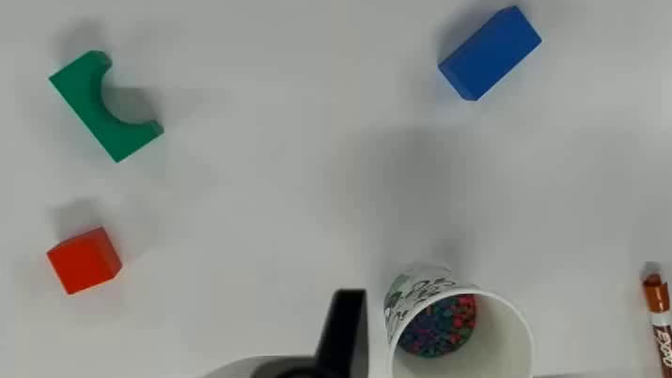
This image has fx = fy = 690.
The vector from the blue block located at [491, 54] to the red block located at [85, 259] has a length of 28.7 cm.
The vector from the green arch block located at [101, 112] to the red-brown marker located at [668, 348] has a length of 44.2 cm.
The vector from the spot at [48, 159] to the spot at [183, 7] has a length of 13.0 cm.
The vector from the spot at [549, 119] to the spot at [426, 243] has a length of 12.6 cm.
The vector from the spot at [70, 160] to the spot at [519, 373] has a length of 31.5 cm.
